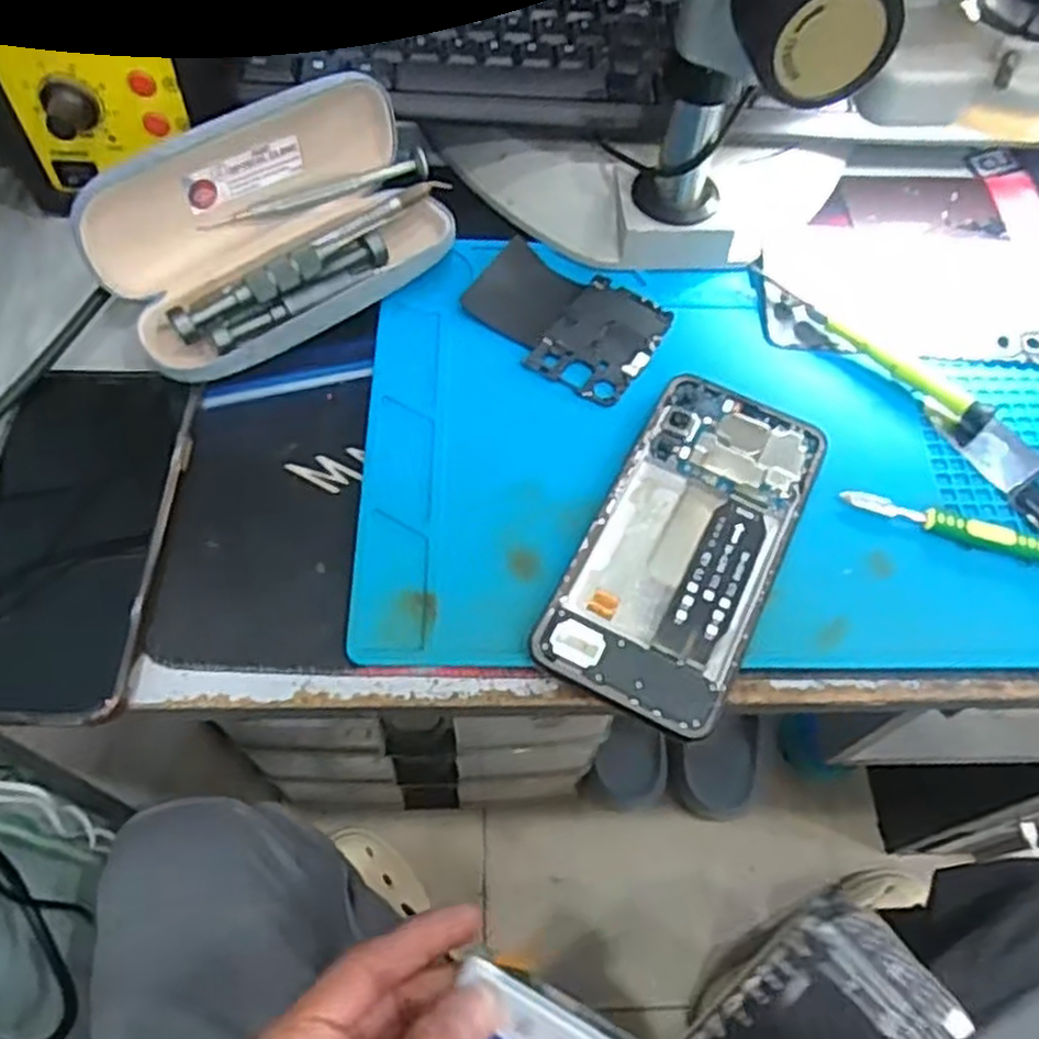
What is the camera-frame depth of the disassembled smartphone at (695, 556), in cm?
35.3
